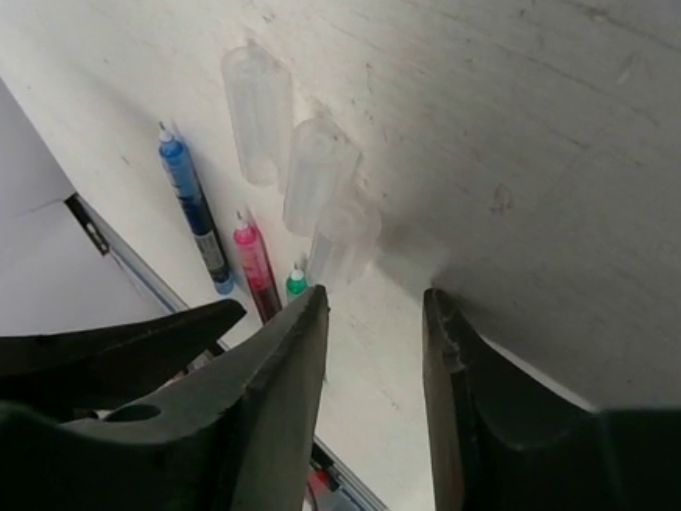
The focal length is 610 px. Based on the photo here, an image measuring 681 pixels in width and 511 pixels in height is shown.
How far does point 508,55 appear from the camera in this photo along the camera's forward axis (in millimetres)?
82

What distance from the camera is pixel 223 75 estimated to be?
0.488ft

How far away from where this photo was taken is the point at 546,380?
133 millimetres

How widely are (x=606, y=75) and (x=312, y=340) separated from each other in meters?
0.09

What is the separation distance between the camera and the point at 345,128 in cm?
13.0

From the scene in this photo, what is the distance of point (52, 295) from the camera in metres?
0.76

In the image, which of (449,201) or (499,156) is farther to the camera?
(449,201)

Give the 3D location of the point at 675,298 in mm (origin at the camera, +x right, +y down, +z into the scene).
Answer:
(50, 6, 86)

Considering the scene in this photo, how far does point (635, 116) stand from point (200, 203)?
20.6cm

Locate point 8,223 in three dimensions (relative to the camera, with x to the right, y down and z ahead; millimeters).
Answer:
(-345, -34, 669)

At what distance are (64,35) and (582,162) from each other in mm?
250

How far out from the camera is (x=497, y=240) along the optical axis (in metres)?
0.11

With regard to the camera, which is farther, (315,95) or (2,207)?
(2,207)

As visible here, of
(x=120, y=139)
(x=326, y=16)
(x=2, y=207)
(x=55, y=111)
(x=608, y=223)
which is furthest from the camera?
(x=2, y=207)

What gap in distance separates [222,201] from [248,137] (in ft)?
0.29

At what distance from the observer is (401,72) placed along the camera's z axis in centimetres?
10.3

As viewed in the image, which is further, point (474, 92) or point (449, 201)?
point (449, 201)

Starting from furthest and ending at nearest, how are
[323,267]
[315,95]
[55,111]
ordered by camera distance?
[55,111] → [323,267] → [315,95]

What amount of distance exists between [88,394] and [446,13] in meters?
0.23

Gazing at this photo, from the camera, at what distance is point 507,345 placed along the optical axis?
0.14 metres

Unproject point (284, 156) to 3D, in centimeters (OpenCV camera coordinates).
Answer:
(-1.4, -2.5, 15.8)

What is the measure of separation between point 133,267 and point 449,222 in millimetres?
638

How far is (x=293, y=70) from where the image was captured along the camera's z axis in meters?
0.13
